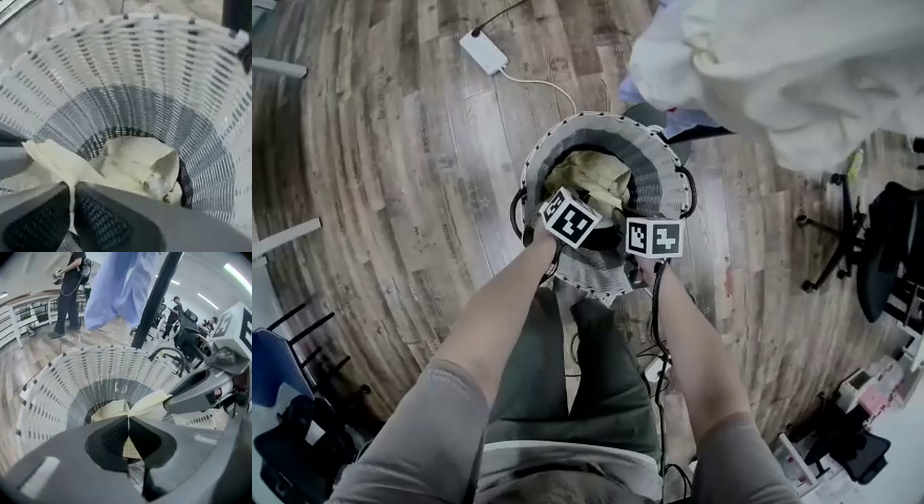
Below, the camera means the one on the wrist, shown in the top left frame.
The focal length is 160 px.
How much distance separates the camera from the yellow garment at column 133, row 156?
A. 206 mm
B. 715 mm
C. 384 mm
C
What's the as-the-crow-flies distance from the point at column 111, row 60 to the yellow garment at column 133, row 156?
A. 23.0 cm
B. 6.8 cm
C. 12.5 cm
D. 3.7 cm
A
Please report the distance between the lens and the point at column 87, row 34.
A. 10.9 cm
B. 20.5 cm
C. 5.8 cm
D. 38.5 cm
B
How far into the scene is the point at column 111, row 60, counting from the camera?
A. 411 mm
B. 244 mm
B
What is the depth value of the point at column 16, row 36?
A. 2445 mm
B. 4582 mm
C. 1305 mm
C
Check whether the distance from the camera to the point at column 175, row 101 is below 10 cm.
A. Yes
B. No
B
